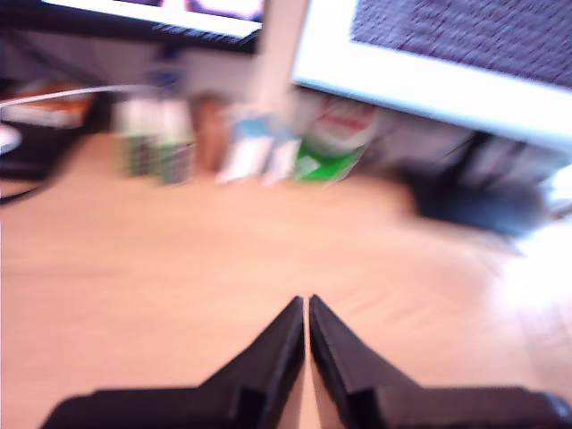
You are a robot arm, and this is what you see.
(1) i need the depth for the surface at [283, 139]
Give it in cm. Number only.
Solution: 49.1
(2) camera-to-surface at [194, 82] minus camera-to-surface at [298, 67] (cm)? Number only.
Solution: 10.8
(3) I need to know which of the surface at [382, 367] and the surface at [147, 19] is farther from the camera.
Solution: surface at [147, 19]
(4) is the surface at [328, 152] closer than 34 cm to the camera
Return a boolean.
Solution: false
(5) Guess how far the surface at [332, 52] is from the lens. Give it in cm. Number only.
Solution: 44.6
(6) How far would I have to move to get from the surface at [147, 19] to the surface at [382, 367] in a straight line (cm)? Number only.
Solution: 45.2
